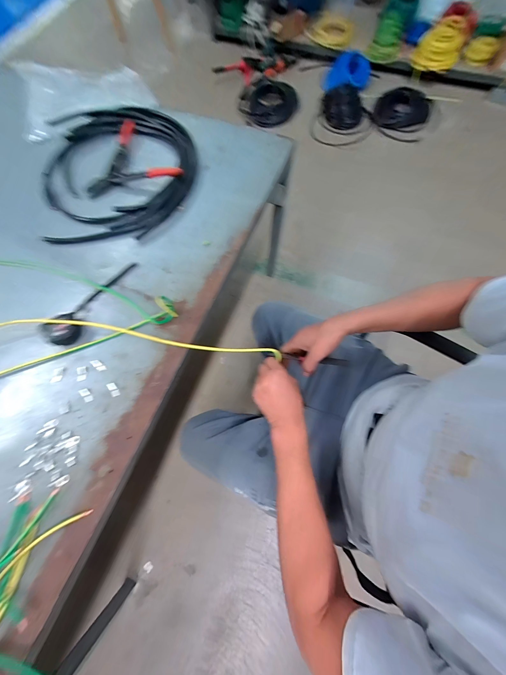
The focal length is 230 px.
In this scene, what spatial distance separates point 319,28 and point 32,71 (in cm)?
208.7

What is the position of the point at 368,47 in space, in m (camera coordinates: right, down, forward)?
(0.796, -2.003, 1.600)

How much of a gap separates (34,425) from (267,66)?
2.77m

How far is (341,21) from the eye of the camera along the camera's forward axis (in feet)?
5.35

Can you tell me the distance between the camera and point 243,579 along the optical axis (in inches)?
33.12

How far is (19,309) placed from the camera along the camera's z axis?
52.5 centimetres

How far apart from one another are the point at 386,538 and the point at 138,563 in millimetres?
1053

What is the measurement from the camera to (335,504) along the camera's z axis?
440 mm

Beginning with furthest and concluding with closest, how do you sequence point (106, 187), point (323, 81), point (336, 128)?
point (323, 81)
point (336, 128)
point (106, 187)

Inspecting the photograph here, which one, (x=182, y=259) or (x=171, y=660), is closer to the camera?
(x=182, y=259)

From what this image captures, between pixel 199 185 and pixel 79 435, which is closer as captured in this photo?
pixel 79 435

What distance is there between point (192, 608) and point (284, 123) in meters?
2.62

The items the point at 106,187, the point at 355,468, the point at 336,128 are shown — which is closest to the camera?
the point at 355,468

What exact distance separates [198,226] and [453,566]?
2.215ft

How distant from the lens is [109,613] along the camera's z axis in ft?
2.44

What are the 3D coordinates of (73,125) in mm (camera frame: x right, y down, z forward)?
(-515, -608, 666)

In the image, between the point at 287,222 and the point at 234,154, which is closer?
the point at 234,154

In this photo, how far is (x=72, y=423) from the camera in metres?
0.43

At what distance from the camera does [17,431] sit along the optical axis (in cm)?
43.2

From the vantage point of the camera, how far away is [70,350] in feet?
1.57

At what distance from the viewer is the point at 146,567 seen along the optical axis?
0.86m

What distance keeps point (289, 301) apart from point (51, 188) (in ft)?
3.18

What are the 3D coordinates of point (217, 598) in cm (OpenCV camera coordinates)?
(-12.7, 94.1, 83.6)
